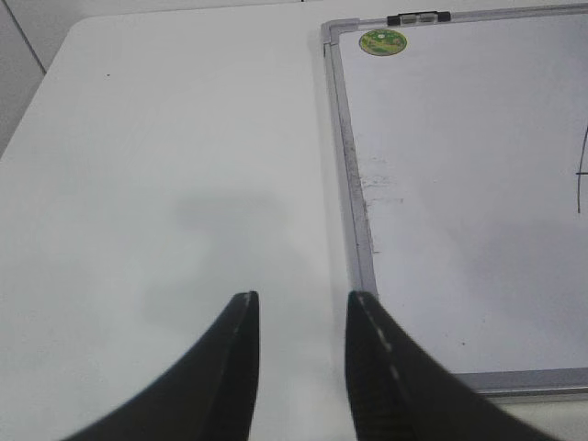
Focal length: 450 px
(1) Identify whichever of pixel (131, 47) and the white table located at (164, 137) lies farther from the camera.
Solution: Pixel (131, 47).
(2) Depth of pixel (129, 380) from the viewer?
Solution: Roughly 12.5 inches.
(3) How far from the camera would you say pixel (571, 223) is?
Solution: Roughly 14.7 inches.
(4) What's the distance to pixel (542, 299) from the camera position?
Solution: Roughly 13.1 inches.
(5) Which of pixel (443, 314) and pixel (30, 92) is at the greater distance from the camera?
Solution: Pixel (30, 92).
